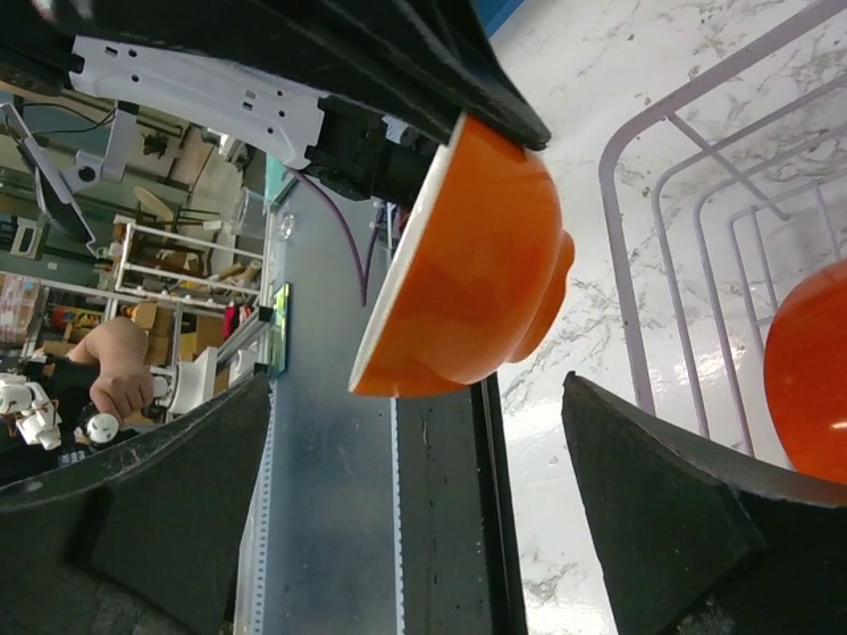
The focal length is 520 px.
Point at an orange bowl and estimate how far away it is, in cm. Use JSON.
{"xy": [459, 300], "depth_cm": 14.7}
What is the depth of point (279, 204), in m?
1.037
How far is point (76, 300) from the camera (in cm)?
352.3
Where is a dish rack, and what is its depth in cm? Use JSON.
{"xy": [743, 211], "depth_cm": 27.2}
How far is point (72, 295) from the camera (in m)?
3.508
